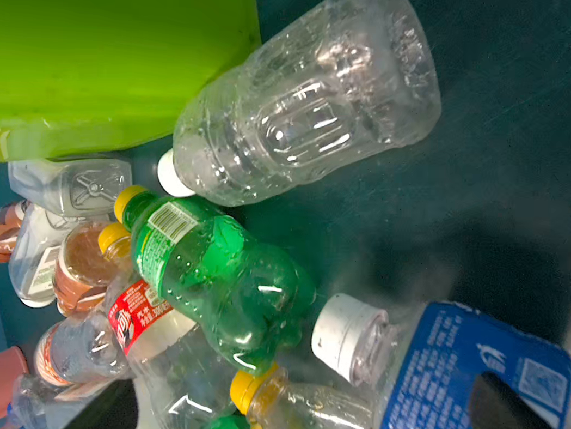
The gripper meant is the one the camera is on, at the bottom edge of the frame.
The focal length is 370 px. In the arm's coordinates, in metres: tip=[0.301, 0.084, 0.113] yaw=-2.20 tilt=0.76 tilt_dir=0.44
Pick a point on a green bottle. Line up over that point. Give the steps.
Green bottle: at (225, 277)
Spot straight below the gripper: (428, 275)
Error right in the image ≈ -0.091 m
Error up in the image ≈ -0.008 m
Image right, in the arm's axes = (cos(yaw), sin(yaw)) = (cos(-2.20), sin(-2.20)) = (-0.589, -0.808)
Image up, in the arm's axes = (-sin(yaw), cos(yaw)) = (0.808, -0.589)
Move = error right × image right + error up × image up = -0.091 × (-0.589, -0.808) + (-0.008) × (0.808, -0.589) = (0.047, 0.078) m
Goal = tip + move = (0.301, 0.084) + (0.047, 0.078) = (0.348, 0.162) m
Length of the move = √(0.047² + 0.078²) = 0.091 m
Lined up to begin with (within 0.02 m)? 0.091 ≥ 0.02, so no
